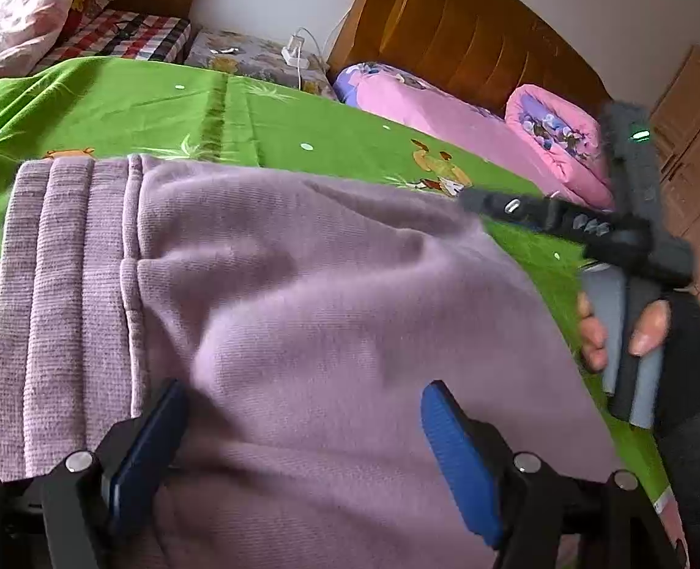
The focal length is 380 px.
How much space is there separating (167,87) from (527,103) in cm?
160.8

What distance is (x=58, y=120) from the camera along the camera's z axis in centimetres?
22.0

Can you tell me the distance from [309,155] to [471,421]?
0.953 ft

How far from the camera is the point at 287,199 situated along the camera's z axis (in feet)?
0.53

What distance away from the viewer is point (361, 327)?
0.475 feet

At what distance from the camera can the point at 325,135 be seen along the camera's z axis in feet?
1.25

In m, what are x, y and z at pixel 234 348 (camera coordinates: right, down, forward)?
(-0.036, 0.020, 0.115)

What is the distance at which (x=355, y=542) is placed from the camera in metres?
0.10

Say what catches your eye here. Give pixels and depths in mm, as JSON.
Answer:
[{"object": "green cartoon-print bedsheet", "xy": [74, 133], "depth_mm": 220}, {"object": "bed", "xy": [123, 109], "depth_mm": 263}, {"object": "pink bedspread", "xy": [429, 109], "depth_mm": 1055}, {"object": "rolled pink blanket", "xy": [552, 133], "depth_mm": 1326}, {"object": "white charger", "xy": [292, 53], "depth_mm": 1151}, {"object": "pants", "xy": [307, 330], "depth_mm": 131}]

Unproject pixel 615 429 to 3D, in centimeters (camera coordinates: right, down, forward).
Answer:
(25.9, 13.4, 27.9)

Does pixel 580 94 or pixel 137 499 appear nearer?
pixel 137 499

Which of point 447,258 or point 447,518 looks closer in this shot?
point 447,518

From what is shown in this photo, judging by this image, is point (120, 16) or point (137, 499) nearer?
point (137, 499)

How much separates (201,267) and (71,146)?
0.20 m

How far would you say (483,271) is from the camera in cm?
21.8

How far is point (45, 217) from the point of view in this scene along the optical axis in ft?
0.35

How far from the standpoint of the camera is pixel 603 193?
1371 mm

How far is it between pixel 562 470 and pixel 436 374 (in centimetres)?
9.3
